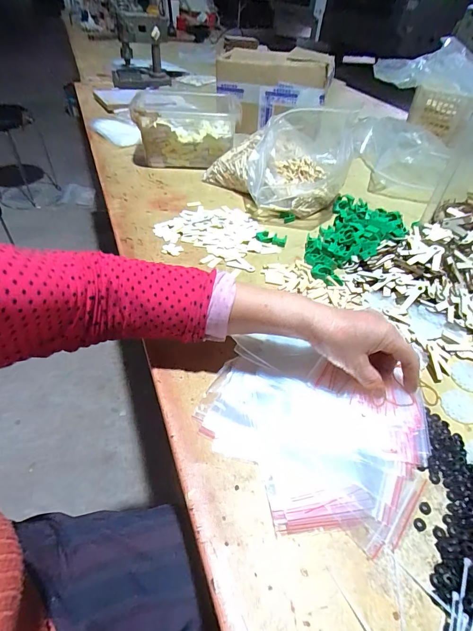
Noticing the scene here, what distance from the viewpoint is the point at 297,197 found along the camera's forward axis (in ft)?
2.079

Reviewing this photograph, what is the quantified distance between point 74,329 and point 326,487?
273 mm

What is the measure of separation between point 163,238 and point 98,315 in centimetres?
27.8

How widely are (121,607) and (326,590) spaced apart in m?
0.202

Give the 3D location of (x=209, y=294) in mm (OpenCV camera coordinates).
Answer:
(-26, -20, 330)

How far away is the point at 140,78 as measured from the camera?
1204 mm

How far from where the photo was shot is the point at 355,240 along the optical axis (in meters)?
0.575

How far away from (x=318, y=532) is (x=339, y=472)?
0.057 m

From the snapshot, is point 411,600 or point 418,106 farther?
point 418,106

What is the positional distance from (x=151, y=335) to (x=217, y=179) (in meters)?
0.482

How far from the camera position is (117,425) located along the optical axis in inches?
41.95

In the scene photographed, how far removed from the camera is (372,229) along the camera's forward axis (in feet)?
1.904

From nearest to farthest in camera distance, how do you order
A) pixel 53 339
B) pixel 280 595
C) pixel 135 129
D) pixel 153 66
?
pixel 280 595 < pixel 53 339 < pixel 135 129 < pixel 153 66

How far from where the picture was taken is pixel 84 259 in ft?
1.036

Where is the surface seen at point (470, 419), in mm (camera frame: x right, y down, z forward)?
(262, 116, 373)

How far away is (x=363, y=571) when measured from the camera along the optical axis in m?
0.270

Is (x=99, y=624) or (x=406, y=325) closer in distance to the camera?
(x=99, y=624)

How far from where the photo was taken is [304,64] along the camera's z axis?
0.848 m

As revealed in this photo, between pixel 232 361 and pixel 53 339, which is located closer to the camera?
pixel 53 339

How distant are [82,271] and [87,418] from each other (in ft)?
3.001

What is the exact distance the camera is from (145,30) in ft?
3.731

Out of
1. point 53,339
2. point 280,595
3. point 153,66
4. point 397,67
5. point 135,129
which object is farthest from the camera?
point 153,66

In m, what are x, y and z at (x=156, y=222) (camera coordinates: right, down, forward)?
(-0.145, -0.170, 0.611)
